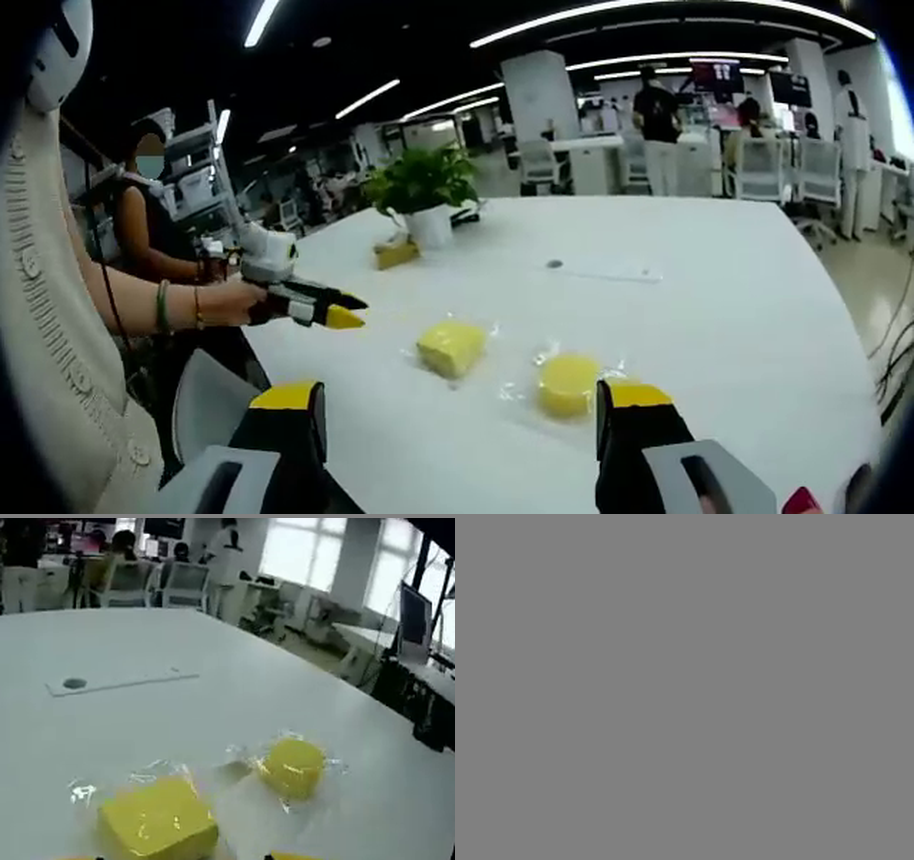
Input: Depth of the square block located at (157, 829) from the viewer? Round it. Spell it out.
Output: twenty-two centimetres
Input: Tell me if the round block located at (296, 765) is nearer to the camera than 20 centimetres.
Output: no
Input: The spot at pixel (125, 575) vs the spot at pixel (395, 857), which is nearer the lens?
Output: the spot at pixel (395, 857)
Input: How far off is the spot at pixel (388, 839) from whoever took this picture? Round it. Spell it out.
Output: thirty-one centimetres
